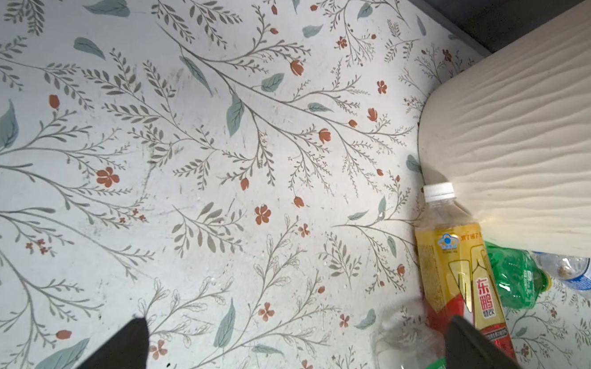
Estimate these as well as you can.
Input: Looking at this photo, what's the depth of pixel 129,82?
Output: about 24.2 cm
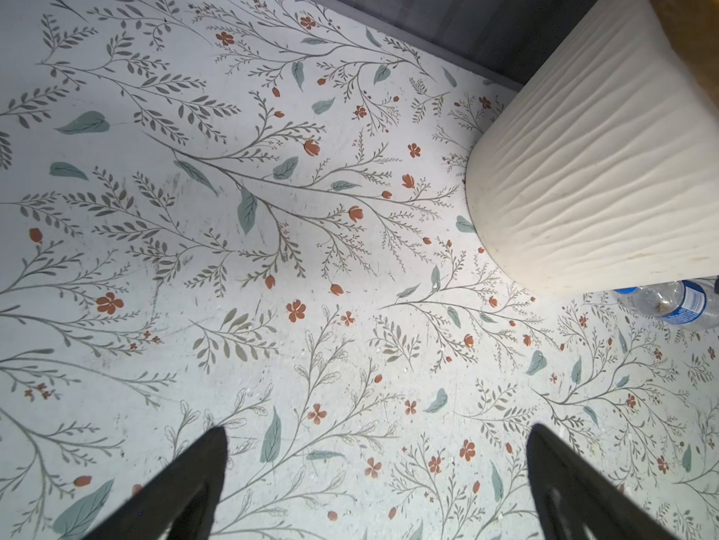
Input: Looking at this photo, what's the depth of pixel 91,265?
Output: about 22.5 cm
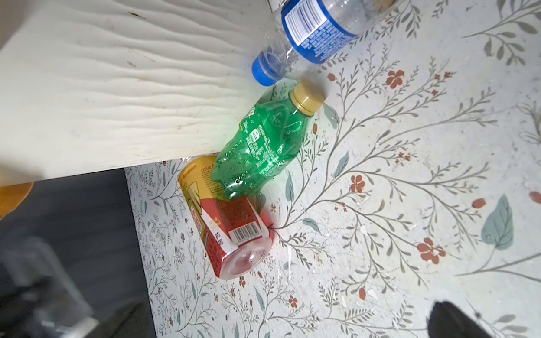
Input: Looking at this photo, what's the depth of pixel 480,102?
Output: about 17.9 cm
